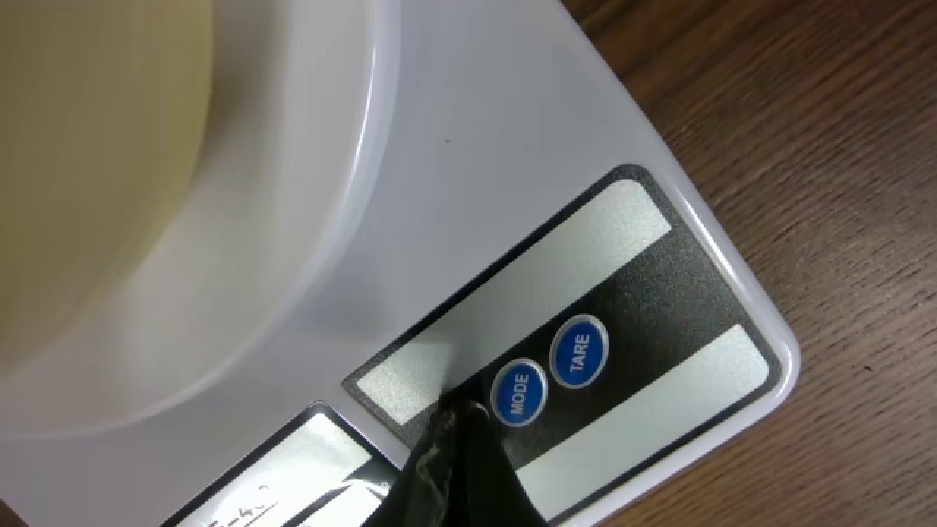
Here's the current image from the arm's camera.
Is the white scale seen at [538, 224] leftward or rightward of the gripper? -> Right.
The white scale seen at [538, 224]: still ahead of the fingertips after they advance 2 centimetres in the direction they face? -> Nope
